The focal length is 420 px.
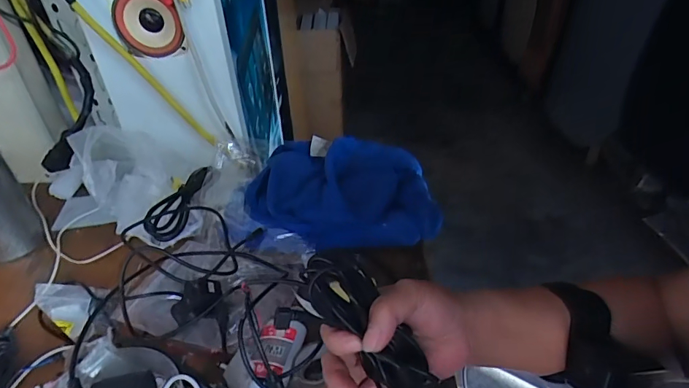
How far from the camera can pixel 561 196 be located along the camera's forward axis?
1.568m

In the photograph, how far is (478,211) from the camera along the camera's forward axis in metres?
1.527

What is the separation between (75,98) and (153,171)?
212mm

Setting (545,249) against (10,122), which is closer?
(10,122)

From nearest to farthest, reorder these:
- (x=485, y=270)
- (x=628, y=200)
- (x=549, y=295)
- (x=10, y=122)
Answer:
(x=549, y=295) < (x=10, y=122) < (x=485, y=270) < (x=628, y=200)

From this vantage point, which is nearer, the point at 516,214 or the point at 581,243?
the point at 581,243

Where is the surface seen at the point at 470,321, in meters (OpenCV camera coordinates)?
(0.091, 0.092, 0.305)

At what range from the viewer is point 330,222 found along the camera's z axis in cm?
42.6

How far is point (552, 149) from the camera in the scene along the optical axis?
1.729 metres

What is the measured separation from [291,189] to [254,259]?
0.080 m

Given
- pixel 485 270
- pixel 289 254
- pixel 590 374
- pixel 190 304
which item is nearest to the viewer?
pixel 590 374

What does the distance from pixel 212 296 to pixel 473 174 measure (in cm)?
143.3

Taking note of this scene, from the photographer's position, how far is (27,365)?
35.7cm

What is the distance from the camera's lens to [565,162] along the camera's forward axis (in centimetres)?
168.2

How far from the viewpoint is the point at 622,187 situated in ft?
5.160

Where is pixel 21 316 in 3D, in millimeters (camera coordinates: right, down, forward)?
(-302, 115, 396)

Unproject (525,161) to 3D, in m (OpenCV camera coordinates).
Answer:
(0.741, -0.133, 1.733)

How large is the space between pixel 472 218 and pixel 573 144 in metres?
0.587

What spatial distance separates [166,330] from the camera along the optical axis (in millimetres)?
380

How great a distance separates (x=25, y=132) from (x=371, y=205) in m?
0.460

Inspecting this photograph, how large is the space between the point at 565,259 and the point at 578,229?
0.186 metres

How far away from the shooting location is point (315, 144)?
485mm

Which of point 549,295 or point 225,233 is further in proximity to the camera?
point 225,233
